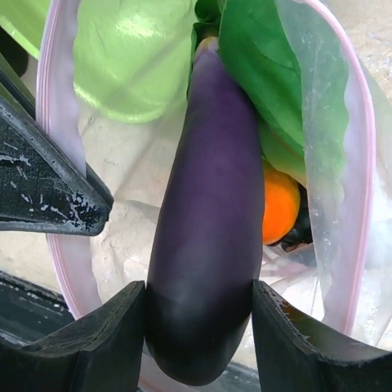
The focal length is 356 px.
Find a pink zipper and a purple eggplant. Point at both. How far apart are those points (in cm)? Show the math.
Pink zipper: at (369, 163), depth ≈ 12.8 cm
Purple eggplant: at (207, 204), depth ≈ 13.9 cm
Difference across the image ≈ 6.0 cm
Depth difference = 13.9 − 12.8 = 1.1 cm
Total distance = √(difference across the image² + depth difference²) = √(6.0² + 1.1²) = 6.1 cm
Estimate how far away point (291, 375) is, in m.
0.079
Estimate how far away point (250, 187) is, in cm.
15.3
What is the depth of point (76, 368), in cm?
6.2
